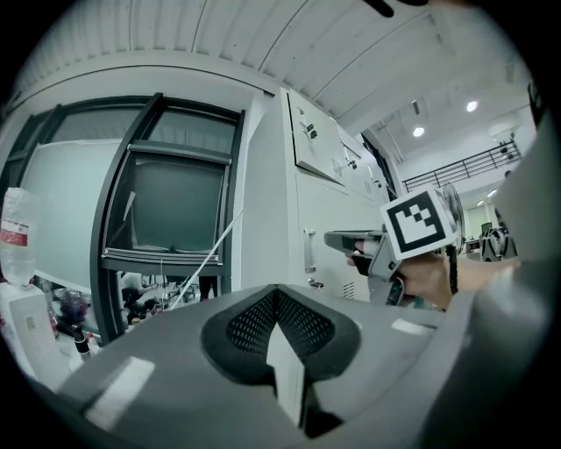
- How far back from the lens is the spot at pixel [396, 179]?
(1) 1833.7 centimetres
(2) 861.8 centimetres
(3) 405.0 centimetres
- (3) 405.0 centimetres
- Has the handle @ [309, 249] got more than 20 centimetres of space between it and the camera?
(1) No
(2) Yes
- (2) Yes
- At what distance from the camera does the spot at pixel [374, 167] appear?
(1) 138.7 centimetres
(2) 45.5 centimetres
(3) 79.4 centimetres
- (3) 79.4 centimetres
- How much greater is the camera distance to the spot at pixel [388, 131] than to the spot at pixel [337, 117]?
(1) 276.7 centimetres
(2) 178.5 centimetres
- (2) 178.5 centimetres
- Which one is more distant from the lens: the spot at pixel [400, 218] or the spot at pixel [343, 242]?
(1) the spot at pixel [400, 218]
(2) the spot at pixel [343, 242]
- (2) the spot at pixel [343, 242]
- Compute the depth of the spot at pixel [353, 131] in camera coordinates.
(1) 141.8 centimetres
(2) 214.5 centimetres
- (1) 141.8 centimetres
